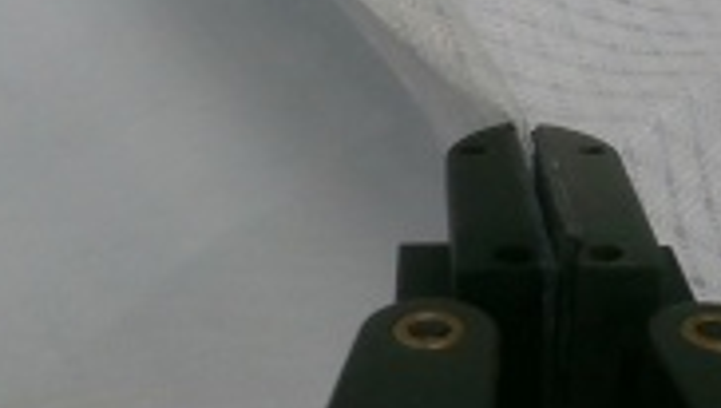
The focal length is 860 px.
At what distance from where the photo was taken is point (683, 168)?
5.17 inches

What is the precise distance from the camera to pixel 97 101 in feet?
0.477

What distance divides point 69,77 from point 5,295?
38mm

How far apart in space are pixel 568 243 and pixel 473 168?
1.8 centimetres

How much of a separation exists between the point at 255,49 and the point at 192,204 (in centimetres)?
3.1

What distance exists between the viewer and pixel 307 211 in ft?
0.448

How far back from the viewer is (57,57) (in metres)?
0.149

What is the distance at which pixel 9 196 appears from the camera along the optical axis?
138 mm

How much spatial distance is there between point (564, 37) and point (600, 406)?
9.0 cm

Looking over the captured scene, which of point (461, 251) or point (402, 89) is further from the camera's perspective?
point (402, 89)

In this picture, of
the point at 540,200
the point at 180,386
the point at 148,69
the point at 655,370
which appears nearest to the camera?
the point at 655,370

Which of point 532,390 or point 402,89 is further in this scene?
point 402,89

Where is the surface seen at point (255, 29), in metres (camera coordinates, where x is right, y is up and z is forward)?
(-0.018, 0.030, 0.152)

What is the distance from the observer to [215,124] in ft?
0.472

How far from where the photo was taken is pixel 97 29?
15.2 centimetres

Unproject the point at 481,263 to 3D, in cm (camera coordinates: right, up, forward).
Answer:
(1.1, -0.6, 7.9)

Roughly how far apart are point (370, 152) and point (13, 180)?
2.15 inches

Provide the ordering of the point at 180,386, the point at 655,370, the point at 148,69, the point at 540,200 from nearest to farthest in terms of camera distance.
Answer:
the point at 655,370, the point at 540,200, the point at 180,386, the point at 148,69

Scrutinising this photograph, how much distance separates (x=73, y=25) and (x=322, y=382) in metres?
0.075

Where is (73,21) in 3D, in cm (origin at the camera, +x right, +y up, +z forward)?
(-4.8, 3.1, 15.2)

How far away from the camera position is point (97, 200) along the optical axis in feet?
0.451

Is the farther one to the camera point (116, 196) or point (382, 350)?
point (116, 196)

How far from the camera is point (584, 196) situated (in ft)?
0.285
